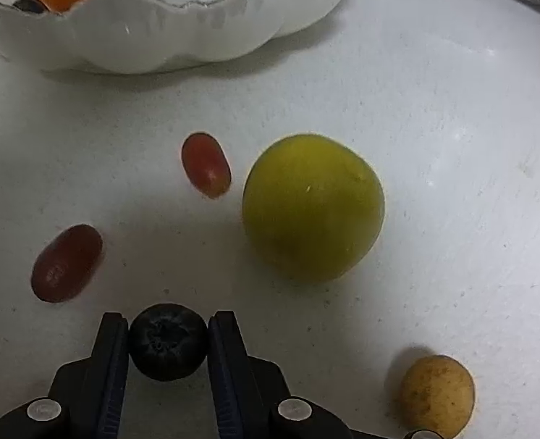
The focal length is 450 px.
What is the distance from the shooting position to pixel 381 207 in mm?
141

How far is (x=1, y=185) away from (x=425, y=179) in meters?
0.193

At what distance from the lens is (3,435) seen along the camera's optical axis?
60 millimetres

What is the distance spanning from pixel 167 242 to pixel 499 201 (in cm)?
15.7

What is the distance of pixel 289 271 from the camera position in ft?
0.470

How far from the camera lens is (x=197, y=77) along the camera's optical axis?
22.9cm

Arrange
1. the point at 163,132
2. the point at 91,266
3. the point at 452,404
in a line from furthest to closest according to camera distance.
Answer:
the point at 163,132 > the point at 91,266 > the point at 452,404

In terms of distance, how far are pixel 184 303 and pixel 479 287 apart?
118 millimetres

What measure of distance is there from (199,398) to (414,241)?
0.342 ft

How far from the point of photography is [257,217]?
13.9 cm

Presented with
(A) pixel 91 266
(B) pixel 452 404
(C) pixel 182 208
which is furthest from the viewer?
(C) pixel 182 208

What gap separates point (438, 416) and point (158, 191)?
0.133m

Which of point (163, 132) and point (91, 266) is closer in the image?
point (91, 266)

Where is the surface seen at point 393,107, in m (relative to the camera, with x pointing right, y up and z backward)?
(0.069, 0.059, -0.232)

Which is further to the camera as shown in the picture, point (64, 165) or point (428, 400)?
point (64, 165)

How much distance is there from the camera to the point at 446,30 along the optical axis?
1.004ft

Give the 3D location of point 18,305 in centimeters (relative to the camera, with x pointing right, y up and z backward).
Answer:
(-8.8, -3.2, -13.8)

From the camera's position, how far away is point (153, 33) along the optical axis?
168mm

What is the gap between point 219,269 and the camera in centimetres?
15.9

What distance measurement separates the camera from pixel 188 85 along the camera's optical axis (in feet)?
0.733

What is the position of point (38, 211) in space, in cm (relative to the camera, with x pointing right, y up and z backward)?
(-9.4, 0.3, -16.4)

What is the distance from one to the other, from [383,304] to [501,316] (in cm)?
5.4

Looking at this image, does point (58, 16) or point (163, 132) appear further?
point (163, 132)
